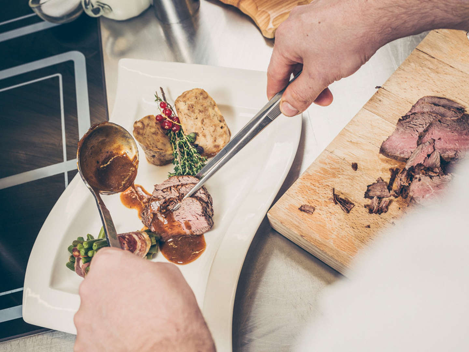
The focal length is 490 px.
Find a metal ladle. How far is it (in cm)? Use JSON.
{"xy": [107, 167], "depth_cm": 50.8}
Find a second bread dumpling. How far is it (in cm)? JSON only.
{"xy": [202, 120], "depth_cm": 52.6}
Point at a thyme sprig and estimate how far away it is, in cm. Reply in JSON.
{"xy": [182, 148], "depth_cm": 53.1}
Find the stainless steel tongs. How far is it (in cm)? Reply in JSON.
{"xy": [240, 140], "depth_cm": 45.4}
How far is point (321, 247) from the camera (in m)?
0.455
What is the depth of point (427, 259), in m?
0.434
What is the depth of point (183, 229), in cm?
49.1
